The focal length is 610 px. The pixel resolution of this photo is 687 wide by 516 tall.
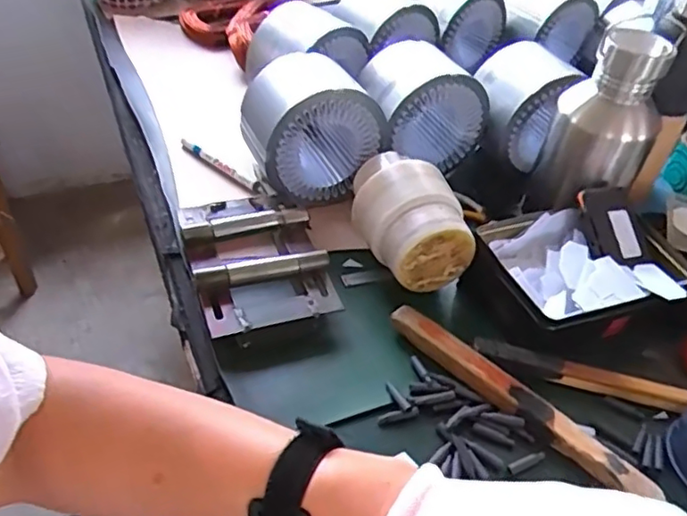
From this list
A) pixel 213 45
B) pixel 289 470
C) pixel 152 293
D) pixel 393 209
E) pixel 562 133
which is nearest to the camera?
pixel 289 470

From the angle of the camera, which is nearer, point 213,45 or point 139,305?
point 213,45

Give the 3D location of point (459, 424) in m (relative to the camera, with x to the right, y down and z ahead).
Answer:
(0.104, 0.150, 0.551)

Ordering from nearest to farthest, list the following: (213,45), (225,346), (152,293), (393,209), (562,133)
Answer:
(225,346) → (393,209) → (562,133) → (213,45) → (152,293)

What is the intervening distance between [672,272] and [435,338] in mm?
288

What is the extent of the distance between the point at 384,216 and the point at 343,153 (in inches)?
5.58

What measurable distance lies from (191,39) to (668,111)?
80.5 centimetres

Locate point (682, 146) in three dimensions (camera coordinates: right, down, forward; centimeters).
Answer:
(49.2, -16.1, 89.0)

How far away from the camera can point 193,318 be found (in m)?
0.615

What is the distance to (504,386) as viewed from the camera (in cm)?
56.4

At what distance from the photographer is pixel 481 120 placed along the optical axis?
0.821 meters

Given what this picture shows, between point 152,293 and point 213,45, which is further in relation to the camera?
point 152,293

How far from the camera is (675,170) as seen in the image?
35.65 inches

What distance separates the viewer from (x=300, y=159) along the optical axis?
727mm

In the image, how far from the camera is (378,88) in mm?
775

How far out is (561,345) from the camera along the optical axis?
2.077ft

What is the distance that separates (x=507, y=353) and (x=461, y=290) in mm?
111

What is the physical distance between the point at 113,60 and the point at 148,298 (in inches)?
32.94

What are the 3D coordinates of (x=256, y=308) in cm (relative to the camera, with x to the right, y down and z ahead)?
(-8.7, 5.0, 61.2)

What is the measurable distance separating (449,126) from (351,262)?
24.2 cm

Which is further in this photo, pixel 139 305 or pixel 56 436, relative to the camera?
pixel 139 305

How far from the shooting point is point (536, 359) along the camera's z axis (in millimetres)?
595

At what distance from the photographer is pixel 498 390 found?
0.559 metres
